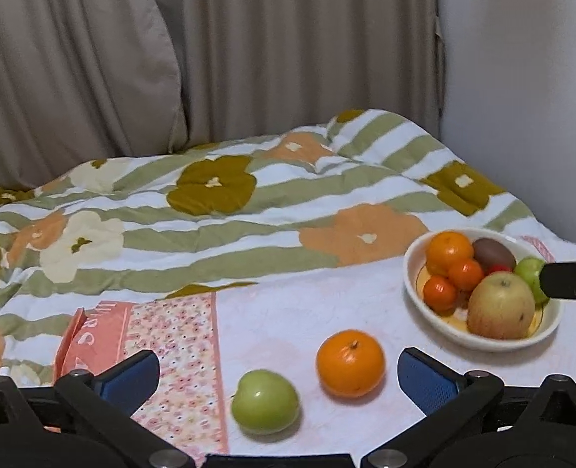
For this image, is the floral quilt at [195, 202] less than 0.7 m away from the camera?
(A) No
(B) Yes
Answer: A
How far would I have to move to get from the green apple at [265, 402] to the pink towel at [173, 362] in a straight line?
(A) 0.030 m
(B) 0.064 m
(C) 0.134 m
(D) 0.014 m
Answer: C
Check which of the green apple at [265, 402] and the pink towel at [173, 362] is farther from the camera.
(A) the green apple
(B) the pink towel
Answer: B
